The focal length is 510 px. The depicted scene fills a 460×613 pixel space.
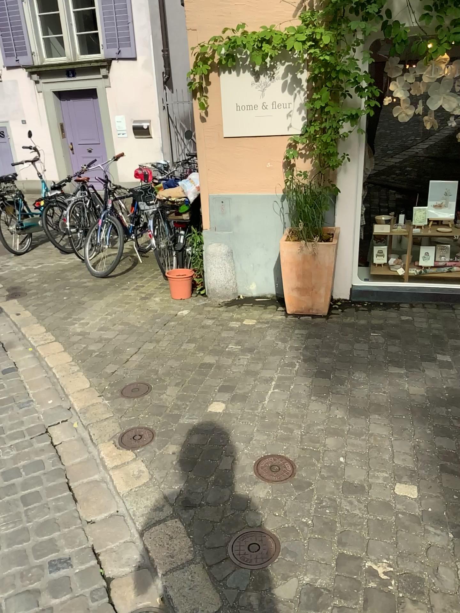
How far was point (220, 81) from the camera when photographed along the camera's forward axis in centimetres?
384

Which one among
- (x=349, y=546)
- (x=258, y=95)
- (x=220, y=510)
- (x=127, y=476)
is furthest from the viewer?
(x=258, y=95)

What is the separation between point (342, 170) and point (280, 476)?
8.35 ft

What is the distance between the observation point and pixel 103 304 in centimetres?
449

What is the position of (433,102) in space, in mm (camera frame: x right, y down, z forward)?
(1487, -1430, 3701)

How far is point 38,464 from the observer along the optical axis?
2.47 m

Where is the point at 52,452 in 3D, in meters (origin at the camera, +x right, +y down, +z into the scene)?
(-0.88, 0.77, 2.55)

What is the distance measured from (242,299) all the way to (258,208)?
32.2 inches

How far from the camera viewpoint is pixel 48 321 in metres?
4.19

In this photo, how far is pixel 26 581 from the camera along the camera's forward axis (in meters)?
1.83

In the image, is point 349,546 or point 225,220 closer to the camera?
point 349,546

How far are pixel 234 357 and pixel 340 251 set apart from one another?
139 centimetres

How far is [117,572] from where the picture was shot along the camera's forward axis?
6.05ft

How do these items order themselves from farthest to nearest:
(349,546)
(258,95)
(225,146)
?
1. (225,146)
2. (258,95)
3. (349,546)

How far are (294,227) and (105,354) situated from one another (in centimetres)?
163

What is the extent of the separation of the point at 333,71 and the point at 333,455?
258 centimetres

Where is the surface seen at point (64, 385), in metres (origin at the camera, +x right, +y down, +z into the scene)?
(-1.02, 0.53, 3.16)

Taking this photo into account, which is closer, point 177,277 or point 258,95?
point 258,95

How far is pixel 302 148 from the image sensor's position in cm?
394

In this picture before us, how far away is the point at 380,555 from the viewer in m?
1.78

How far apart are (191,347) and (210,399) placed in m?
0.75

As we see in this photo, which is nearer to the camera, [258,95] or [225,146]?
[258,95]

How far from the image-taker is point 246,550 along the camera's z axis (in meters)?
1.81
